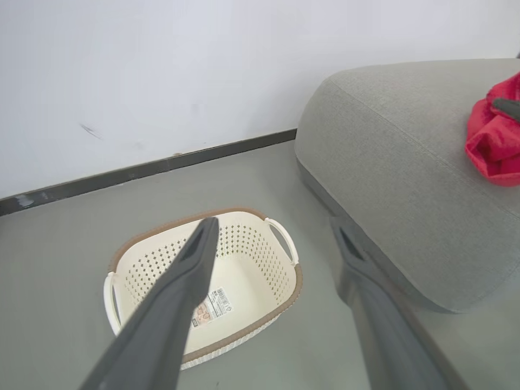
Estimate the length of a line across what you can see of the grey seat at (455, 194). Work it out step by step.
Physical span ~ 49.5 cm
Edge pixels: (384, 65), (507, 287)
Span in pixels = sqrt((507 - 384)**2 + (287 - 65)**2) = 254 px
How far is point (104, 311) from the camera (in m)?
0.518
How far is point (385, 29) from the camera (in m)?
0.885
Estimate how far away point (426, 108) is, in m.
0.486
